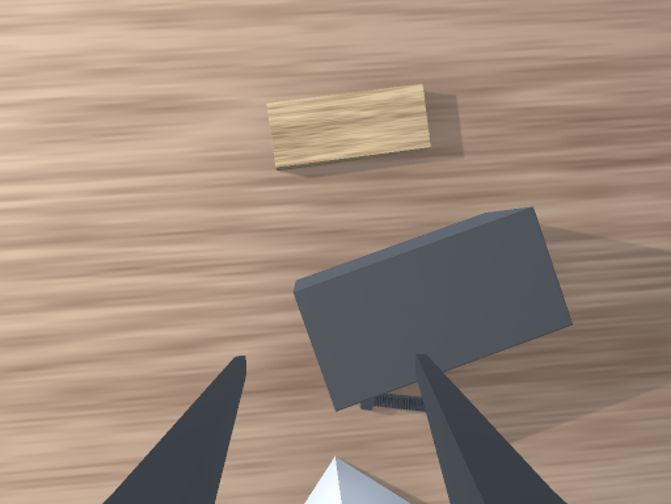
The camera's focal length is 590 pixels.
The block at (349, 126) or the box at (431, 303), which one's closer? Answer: box
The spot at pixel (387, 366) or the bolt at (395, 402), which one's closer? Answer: spot at pixel (387, 366)
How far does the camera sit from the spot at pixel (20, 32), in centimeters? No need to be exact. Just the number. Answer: 31
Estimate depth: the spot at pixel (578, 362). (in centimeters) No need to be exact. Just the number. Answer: 33
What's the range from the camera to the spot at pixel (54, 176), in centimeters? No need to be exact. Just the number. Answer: 31
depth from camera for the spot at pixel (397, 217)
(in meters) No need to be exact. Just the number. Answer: 0.32
